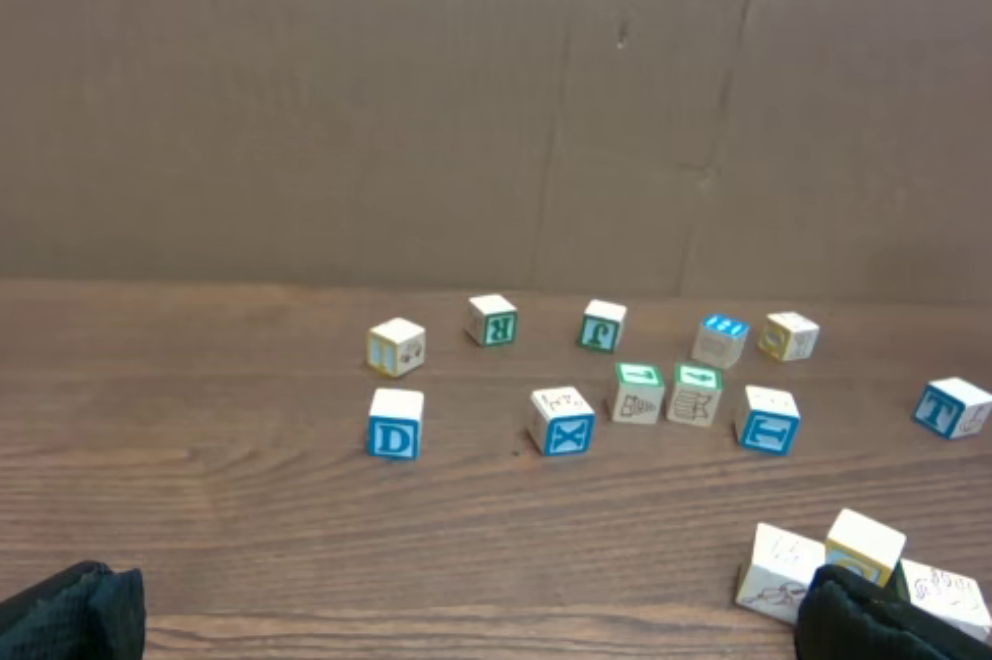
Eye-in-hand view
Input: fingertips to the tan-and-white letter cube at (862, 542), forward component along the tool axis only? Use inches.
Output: 6.9
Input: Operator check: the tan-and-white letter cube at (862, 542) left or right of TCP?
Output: right
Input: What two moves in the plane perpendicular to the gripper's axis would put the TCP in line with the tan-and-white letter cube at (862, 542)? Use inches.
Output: 7.8 right, 5.5 down
